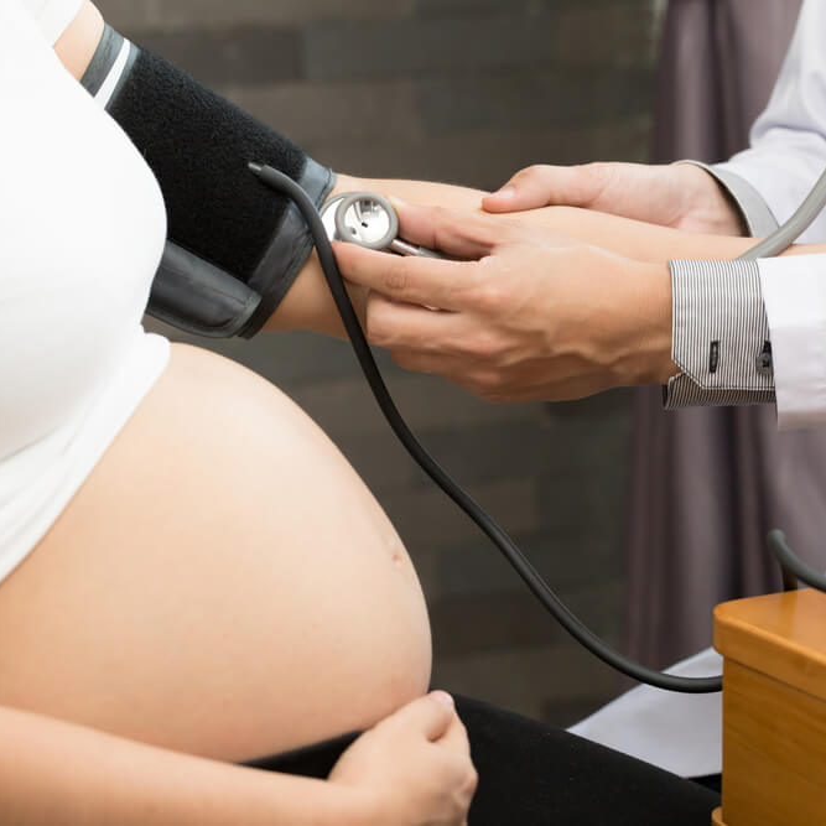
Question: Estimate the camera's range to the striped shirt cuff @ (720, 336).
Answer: 947 millimetres

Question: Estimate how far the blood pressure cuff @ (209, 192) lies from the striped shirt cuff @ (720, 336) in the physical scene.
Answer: 288 millimetres

